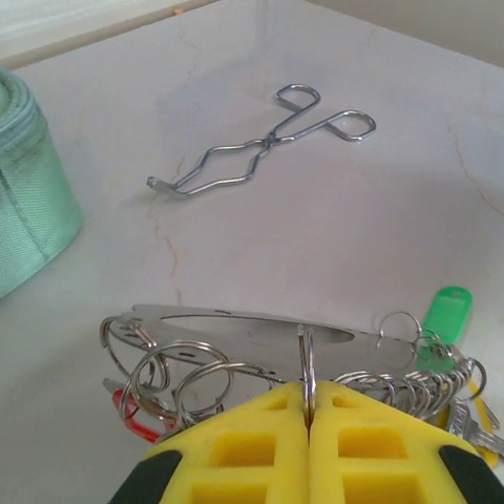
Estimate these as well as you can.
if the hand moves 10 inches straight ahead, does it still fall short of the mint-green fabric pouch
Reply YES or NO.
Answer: NO.
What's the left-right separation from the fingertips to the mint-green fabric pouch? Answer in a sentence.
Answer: It's 6 inches left.
